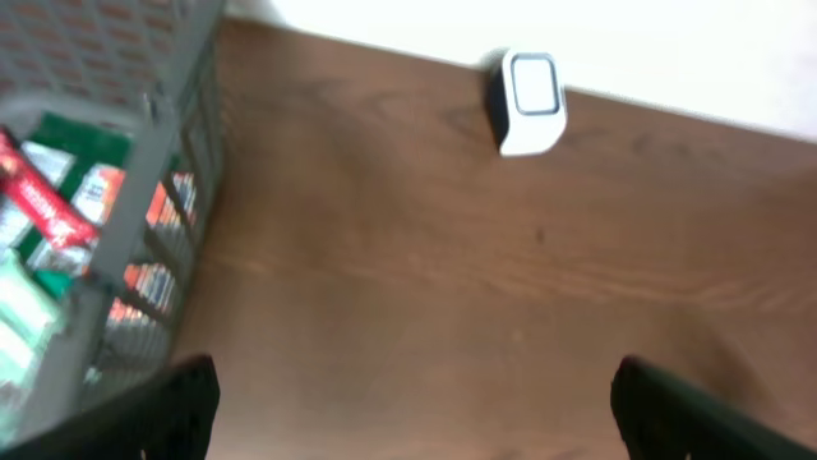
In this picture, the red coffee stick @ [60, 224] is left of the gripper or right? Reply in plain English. My answer: left.
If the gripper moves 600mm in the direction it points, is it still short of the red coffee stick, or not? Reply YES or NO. NO
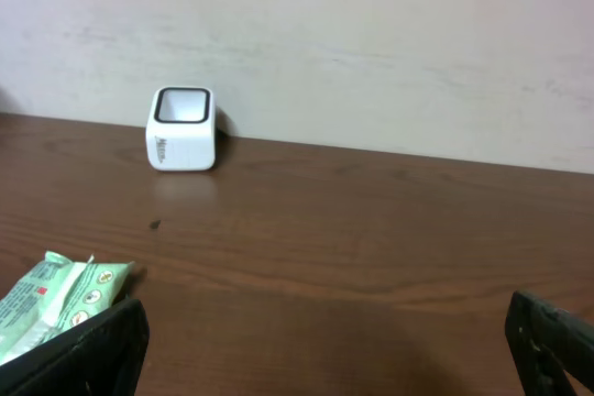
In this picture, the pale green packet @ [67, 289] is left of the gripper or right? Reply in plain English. My answer: left.
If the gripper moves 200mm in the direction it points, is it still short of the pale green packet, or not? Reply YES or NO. NO
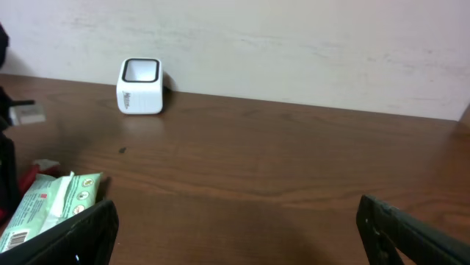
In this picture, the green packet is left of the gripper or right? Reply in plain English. My answer: left.
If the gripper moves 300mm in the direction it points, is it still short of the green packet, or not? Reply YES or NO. NO
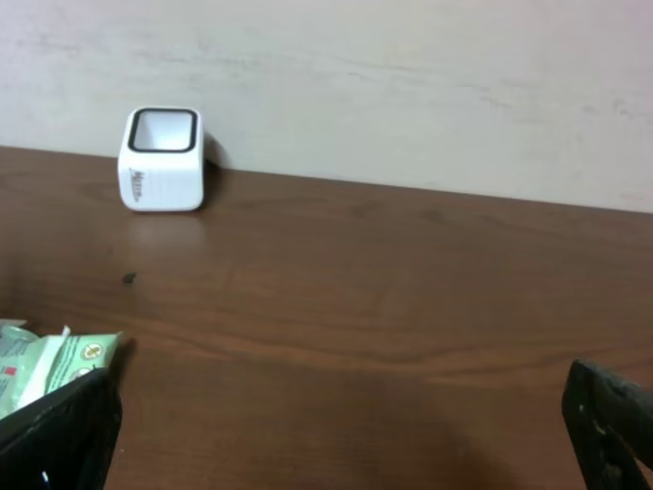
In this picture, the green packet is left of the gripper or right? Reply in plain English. My answer: left.
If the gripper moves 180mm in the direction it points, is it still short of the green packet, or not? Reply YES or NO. NO
